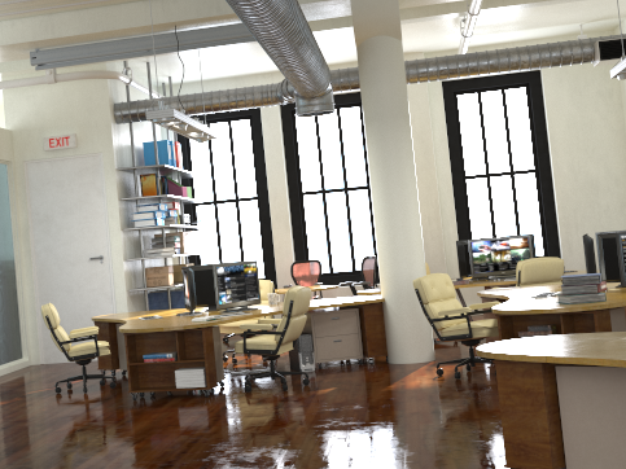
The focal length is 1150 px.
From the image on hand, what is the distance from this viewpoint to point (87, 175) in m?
16.6

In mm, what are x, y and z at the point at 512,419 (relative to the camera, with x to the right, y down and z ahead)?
(1098, 1037, 6815)

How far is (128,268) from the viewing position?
16.8 meters

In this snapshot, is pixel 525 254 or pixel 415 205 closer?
pixel 415 205

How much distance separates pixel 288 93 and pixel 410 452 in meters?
8.90

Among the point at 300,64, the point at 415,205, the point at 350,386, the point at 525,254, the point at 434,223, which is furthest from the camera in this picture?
the point at 434,223

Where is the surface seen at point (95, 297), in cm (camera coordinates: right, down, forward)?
(-317, 93, 1660)

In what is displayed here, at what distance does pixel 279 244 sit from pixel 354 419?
10.7 meters

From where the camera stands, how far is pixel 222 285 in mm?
12939

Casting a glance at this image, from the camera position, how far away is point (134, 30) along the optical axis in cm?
1342

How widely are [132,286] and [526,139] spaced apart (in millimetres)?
13485

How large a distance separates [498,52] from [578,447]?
977 cm

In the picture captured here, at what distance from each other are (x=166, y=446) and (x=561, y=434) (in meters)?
3.20

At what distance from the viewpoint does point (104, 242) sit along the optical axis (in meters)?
16.6

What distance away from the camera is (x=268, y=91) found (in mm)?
16595

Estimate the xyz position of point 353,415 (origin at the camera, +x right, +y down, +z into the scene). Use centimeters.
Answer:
(31, 149, 973)

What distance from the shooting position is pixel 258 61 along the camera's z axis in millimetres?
18676

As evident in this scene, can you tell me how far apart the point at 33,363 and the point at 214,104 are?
15.3 feet

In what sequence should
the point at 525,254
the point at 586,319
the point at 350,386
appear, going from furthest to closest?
1. the point at 525,254
2. the point at 350,386
3. the point at 586,319

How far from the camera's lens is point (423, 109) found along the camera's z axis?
64.5ft

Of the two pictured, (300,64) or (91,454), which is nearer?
(91,454)

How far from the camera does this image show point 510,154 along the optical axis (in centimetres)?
2009
